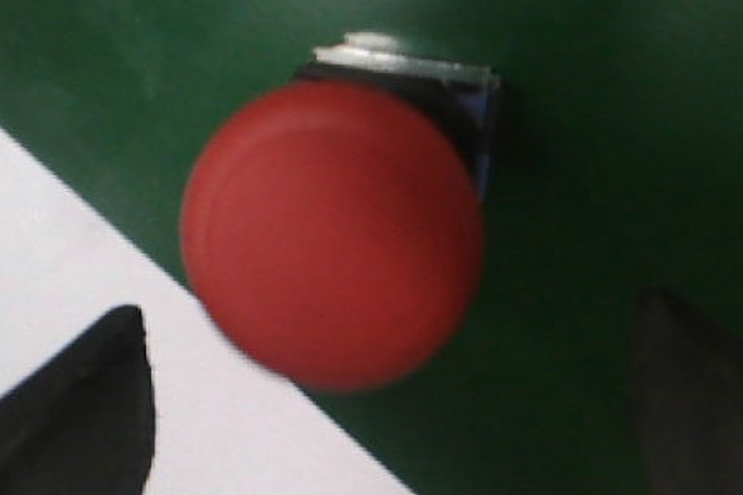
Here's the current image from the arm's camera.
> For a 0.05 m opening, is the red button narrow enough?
Yes.
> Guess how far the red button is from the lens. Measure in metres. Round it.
0.10 m.
